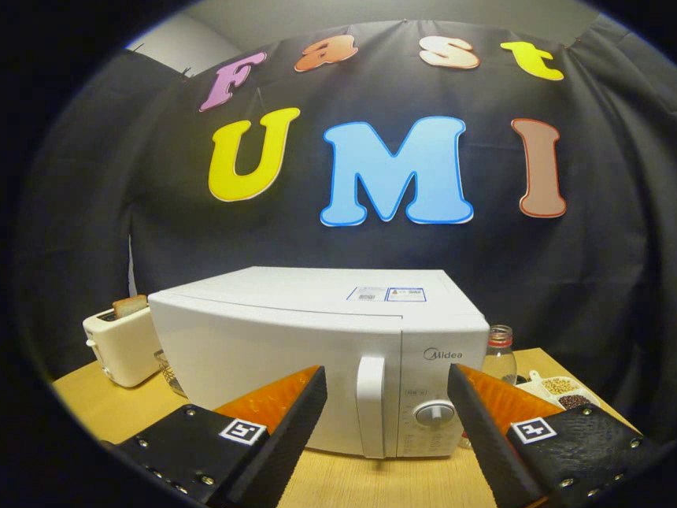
Give the depth of the vertical door handle located at (x=371, y=406) relative to the camera. No need to be exact. Reply in plain English.
Depth: 7 inches.
The point at (x=528, y=283) — depth? No need to be exact. Reply in plain English.
About 18 inches.
Please identify which of the microwave located at (x=321, y=353) and the point at (x=264, y=94) is nearest the camera. Reply in plain English.
The microwave located at (x=321, y=353) is in front.
Is the point at (x=352, y=329) more remote from the camera than the point at (x=380, y=115)? (Y/N)
N.
